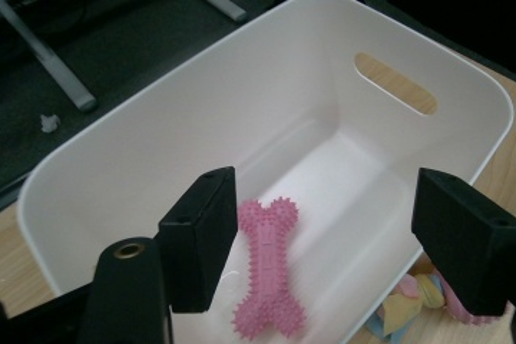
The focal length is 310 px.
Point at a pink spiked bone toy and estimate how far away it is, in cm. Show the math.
Location: (268, 304)
Endpoints: (261, 206), (268, 321)
Apparent span = sqrt((268 - 261)^2 + (321 - 206)^2) = 115 px
Actual span: about 9.4 cm
Distance = focal length * actual span / apparent span = 310 * 9.4 / 115 = 25.3 cm
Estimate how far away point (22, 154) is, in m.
1.105
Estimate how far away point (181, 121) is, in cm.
23.2
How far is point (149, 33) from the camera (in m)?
1.412
